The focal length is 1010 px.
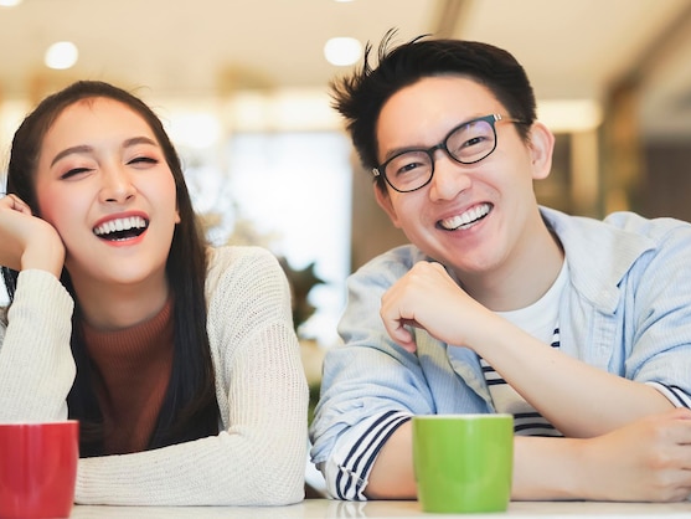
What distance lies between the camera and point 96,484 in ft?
3.94

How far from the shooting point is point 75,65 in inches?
185

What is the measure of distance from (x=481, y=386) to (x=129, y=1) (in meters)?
3.37

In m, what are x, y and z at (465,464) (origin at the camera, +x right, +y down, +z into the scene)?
(0.11, 0.19, 0.94)

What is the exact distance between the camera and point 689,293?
4.53ft

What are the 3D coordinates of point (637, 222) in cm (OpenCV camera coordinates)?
(46, -6, 158)

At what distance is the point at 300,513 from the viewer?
3.40 feet

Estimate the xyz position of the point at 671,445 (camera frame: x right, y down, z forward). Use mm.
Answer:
(363, 206, 1123)

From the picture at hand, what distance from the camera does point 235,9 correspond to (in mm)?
4458

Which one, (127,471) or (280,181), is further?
(280,181)

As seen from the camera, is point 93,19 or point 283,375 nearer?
point 283,375

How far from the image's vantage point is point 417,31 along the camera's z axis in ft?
14.5

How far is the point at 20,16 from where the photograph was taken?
4.49 m

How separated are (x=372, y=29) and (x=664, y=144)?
1567mm

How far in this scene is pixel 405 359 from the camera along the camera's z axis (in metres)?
1.49

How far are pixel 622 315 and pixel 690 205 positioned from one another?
146 inches

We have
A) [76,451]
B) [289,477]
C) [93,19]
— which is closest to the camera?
[76,451]

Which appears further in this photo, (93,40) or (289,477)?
(93,40)

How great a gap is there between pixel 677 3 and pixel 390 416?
363 cm

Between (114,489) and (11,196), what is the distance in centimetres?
60

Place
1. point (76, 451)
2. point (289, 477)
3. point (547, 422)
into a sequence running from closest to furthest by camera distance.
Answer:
point (76, 451) < point (289, 477) < point (547, 422)

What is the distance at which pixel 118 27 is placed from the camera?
4571 mm

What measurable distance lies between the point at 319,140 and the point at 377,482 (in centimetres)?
379
